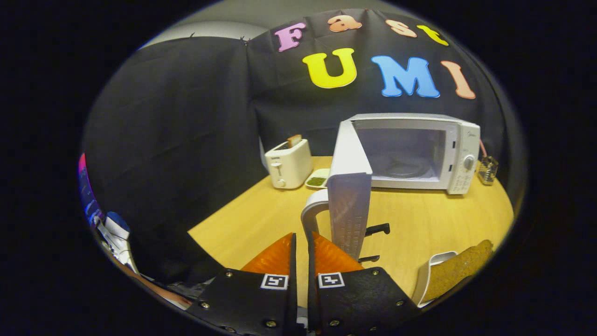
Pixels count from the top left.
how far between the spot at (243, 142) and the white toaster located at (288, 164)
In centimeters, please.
About 53.9 centimeters.
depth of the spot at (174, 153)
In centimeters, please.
About 54.8 centimeters.
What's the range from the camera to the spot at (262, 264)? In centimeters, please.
About 8.3 centimeters.
